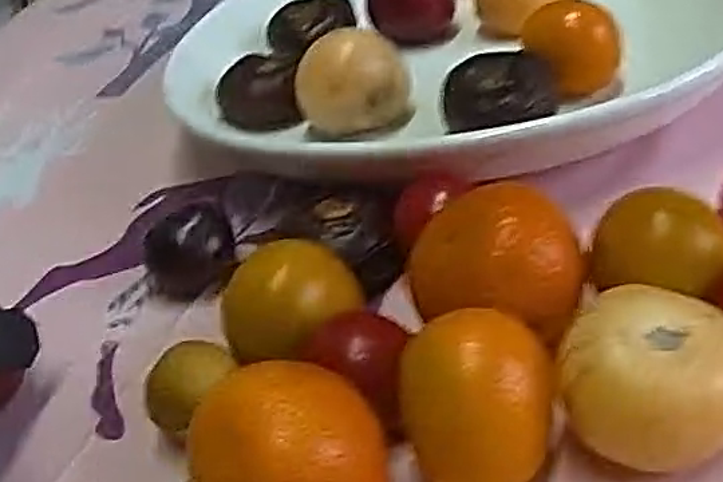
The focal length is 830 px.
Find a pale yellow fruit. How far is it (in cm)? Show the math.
Pixel: (656, 371)
Opposite edges: (628, 467), (677, 293)
Apparent size = √((677 − 628)² + (467 − 293)²) = 181 px
Physical size ≈ 3.9 cm
Distance from the camera = focal length × physical size / apparent size = 830 × 3.9 / 181 = 17.9 cm
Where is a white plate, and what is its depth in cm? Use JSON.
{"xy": [692, 3], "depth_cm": 32.5}
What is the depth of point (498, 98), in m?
0.265
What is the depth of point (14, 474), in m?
0.220
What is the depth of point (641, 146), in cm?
27.5
